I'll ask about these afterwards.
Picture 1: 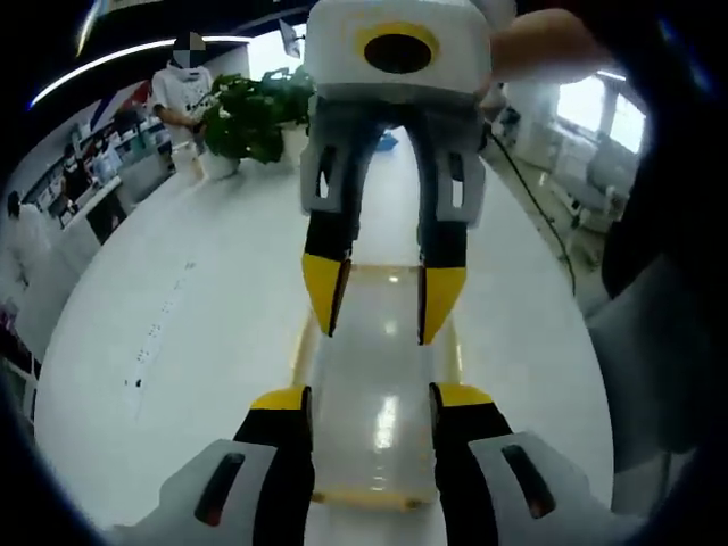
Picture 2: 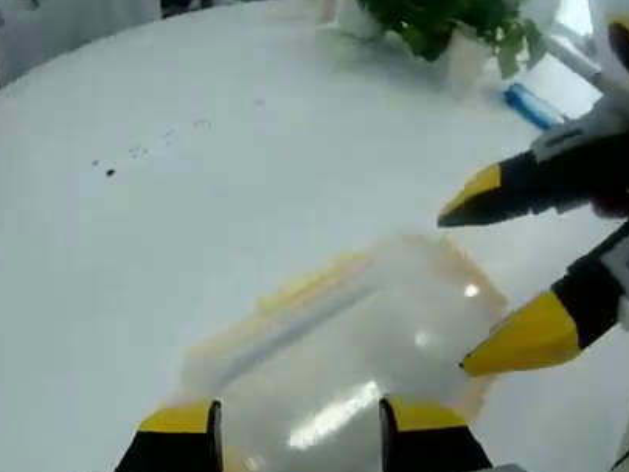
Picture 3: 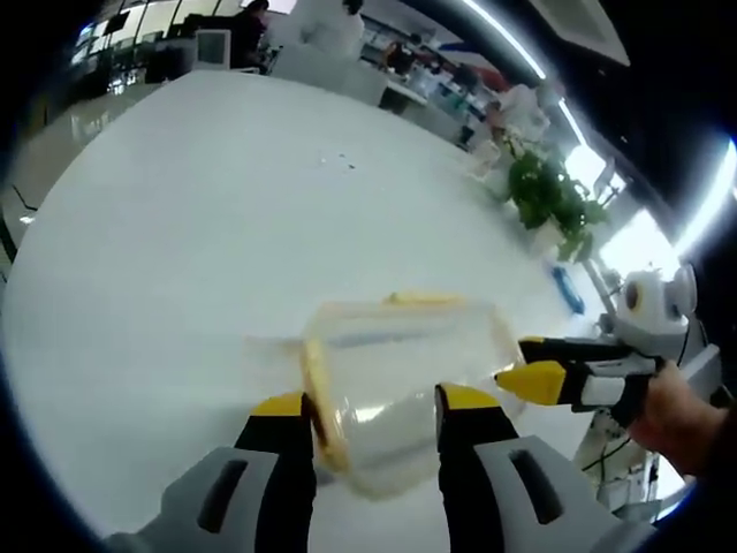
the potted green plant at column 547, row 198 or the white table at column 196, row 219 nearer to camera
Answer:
The white table
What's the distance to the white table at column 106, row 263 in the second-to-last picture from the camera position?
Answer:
238mm
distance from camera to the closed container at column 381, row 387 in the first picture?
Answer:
203mm
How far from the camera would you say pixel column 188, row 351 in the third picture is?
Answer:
128mm
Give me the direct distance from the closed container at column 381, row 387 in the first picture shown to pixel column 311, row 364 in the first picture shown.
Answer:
71mm
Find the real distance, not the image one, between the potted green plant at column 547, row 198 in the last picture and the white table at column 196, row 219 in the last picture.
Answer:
736mm
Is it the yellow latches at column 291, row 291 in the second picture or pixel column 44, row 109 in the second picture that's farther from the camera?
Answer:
Pixel column 44, row 109 in the second picture
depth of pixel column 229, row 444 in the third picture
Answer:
108mm
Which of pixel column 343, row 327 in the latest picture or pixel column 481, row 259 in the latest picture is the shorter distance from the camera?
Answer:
Pixel column 343, row 327 in the latest picture
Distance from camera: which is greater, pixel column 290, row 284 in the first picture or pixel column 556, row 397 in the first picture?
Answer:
Pixel column 290, row 284 in the first picture
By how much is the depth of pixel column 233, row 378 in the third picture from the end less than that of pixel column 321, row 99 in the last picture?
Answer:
379mm
